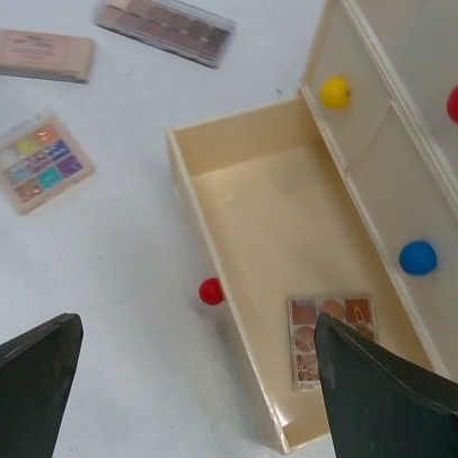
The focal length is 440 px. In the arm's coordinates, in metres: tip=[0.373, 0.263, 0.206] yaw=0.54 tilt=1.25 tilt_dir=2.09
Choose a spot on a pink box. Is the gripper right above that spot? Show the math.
Pink box: pixel (33, 53)
Going straight down, the gripper lands at: (193, 390)
Offset right in the picture ≈ -0.154 m
Offset up in the picture ≈ 0.293 m
Picture right, in the arm's axes = (cos(yaw), sin(yaw)) = (cos(0.54), sin(0.54)) = (0.858, 0.514)
Picture up, in the arm's axes = (-sin(yaw), cos(yaw)) = (-0.514, 0.858)
Move = offset right · picture right + offset up · picture up = -0.154 · (0.858, 0.514) + 0.293 · (-0.514, 0.858) = (-0.283, 0.172) m
Goal = tip + move = (0.373, 0.263) + (-0.283, 0.172) = (0.090, 0.435) m
Distance to move = √((-0.283)² + 0.172²) = 0.331 m
Lined up (within 0.02 m)? 0.331 ≥ 0.02, so no
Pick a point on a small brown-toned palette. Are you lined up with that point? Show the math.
Small brown-toned palette: pixel (305, 340)
Going straight down, the gripper lands at: (193, 390)
Offset right in the picture ≈ 0.083 m
Offset up in the picture ≈ 0.037 m
Picture right, in the arm's axes = (cos(yaw), sin(yaw)) = (cos(0.54), sin(0.54)) = (0.858, 0.514)
Picture up, in the arm's axes = (-sin(yaw), cos(yaw)) = (-0.514, 0.858)
Move = offset right · picture right + offset up · picture up = 0.083 · (0.858, 0.514) + 0.037 · (-0.514, 0.858) = (0.052, 0.074) m
Goal = tip + move = (0.373, 0.263) + (0.052, 0.074) = (0.425, 0.337) m
Distance to move = √(0.052² + 0.074²) = 0.090 m
Lined up (within 0.02 m)? 0.090 ≥ 0.02, so no
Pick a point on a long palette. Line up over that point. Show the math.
Long palette: pixel (166, 28)
Going straight down, the gripper lands at: (193, 390)
Offset right in the picture ≈ -0.035 m
Offset up in the picture ≈ 0.335 m
Picture right, in the arm's axes = (cos(yaw), sin(yaw)) = (cos(0.54), sin(0.54)) = (0.858, 0.514)
Picture up, in the arm's axes = (-sin(yaw), cos(yaw)) = (-0.514, 0.858)
Move = offset right · picture right + offset up · picture up = -0.035 · (0.858, 0.514) + 0.335 · (-0.514, 0.858) = (-0.202, 0.269) m
Goal = tip + move = (0.373, 0.263) + (-0.202, 0.269) = (0.171, 0.532) m
Distance to move = √((-0.202)² + 0.269²) = 0.336 m
Lined up before moving (within 0.02 m)? 0.336 ≥ 0.02, so no
